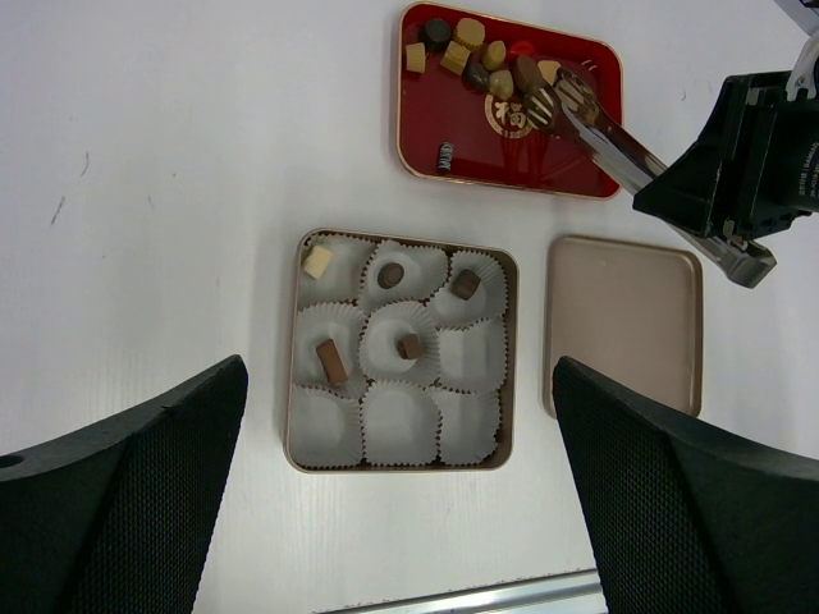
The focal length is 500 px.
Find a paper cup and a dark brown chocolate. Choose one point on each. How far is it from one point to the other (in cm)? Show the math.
Paper cup: at (399, 415), depth ≈ 41.4 cm
Dark brown chocolate: at (411, 348), depth ≈ 42.2 cm
Gap in the image plane ≈ 5.5 cm
Depth gap = 42.2 − 41.4 = 0.8 cm
Total distance = √(gap in the image plane² + depth gap²) = √(5.5² + 0.8²) = 5.6 cm
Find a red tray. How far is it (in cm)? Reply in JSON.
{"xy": [502, 150], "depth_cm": 48.5}
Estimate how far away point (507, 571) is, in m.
0.459
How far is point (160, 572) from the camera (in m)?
0.097
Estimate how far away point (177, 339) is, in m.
0.392
